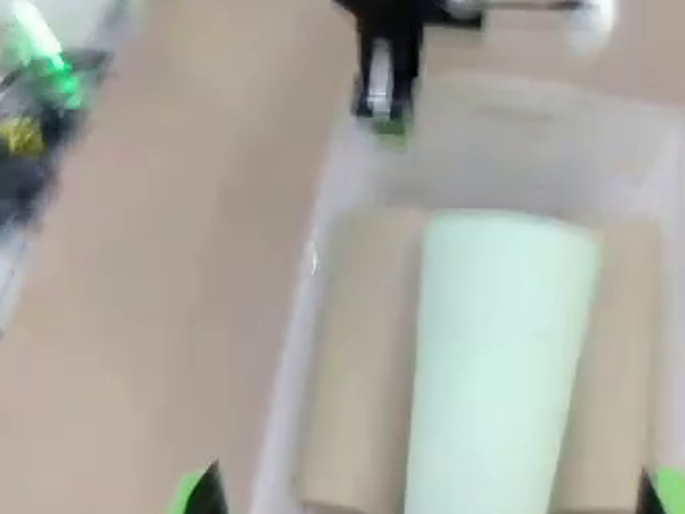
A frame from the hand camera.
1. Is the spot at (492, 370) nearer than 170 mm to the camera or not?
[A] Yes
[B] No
B
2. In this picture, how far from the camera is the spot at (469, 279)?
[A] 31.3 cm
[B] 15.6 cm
A
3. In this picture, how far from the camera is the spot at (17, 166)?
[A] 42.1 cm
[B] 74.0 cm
B
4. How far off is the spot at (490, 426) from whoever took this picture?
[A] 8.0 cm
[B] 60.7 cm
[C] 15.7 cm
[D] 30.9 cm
D
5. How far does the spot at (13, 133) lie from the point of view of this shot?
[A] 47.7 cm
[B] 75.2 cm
B
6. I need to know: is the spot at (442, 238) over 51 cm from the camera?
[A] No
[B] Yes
A
